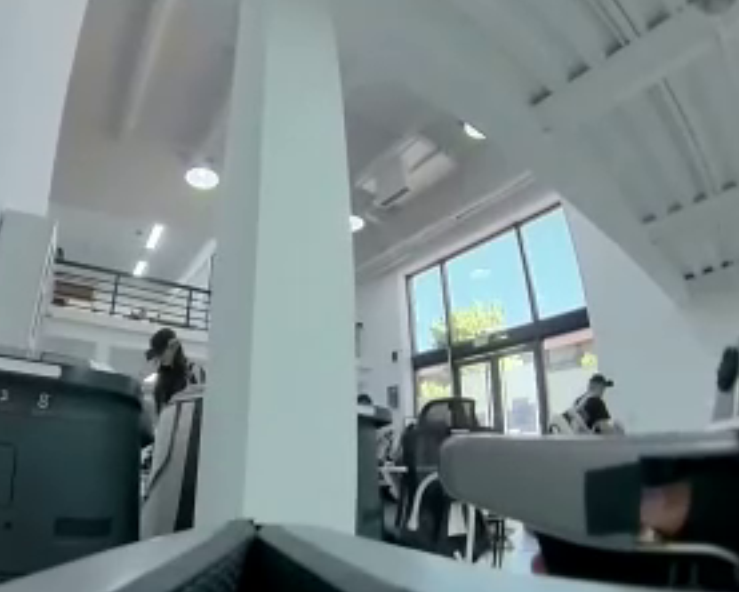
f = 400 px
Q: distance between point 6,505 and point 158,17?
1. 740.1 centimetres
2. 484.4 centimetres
2
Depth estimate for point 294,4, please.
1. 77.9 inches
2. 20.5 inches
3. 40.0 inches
3
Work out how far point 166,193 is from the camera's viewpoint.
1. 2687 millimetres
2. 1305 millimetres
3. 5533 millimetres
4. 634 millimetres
3
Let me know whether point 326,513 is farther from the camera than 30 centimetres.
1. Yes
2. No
1
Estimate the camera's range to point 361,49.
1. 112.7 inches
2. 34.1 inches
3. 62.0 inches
3
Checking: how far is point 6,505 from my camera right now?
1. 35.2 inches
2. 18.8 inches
2
